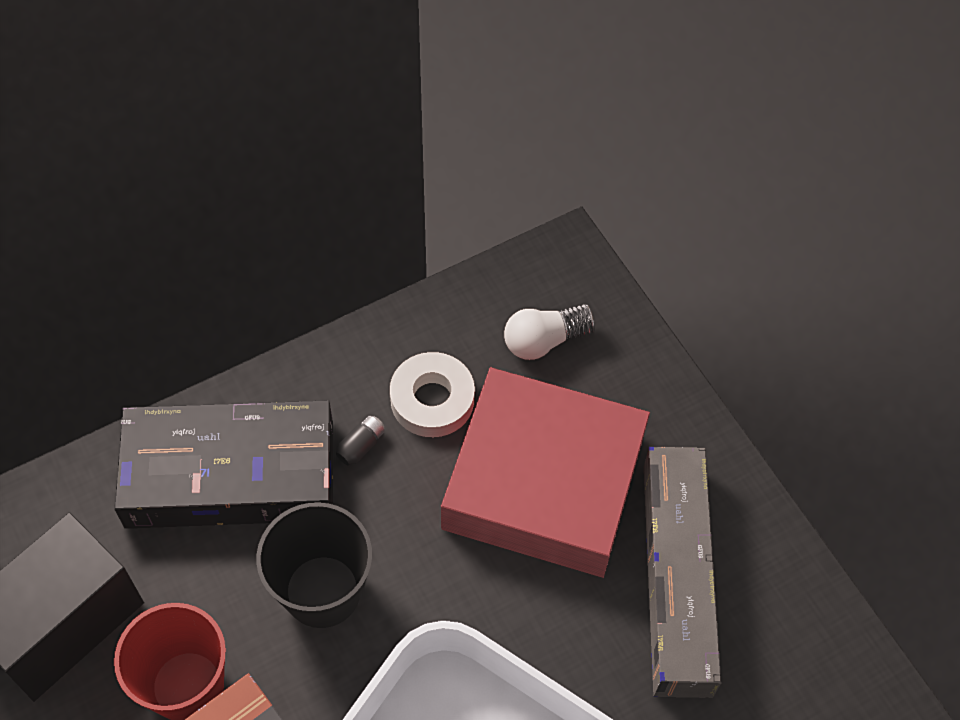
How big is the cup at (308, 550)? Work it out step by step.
Actual size ≈ 8.7 cm
Edge pixels: (276, 518), (358, 600)
Size in pixels = √((358 − 276)² + (600 − 518)²) = 116 px
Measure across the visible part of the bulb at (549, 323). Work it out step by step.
Actual size ≈ 7.7 cm
Edge pixels: (507, 344), (588, 306)
Size in pixels = √((588 − 507)² + (344 − 306)²) = 89 px
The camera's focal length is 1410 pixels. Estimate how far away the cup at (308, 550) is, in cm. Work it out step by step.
Depth = focal length × actual size ÷ size in pixels = 1410 × 8.7 ÷ 116 = 105.7 cm
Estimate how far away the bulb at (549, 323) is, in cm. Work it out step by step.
Depth = focal length × actual size ÷ size in pixels = 1410 × 7.7 ÷ 89 = 122.0 cm
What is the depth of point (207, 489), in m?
1.093
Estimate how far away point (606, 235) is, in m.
2.192
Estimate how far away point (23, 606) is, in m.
1.005
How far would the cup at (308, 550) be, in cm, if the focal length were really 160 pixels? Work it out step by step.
Depth = focal length × actual size ÷ size in pixels = 160 × 8.7 ÷ 116 = 12.0 cm
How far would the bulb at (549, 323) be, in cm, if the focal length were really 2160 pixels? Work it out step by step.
Depth = focal length × actual size ÷ size in pixels = 2160 × 7.7 ÷ 89 = 186.9 cm
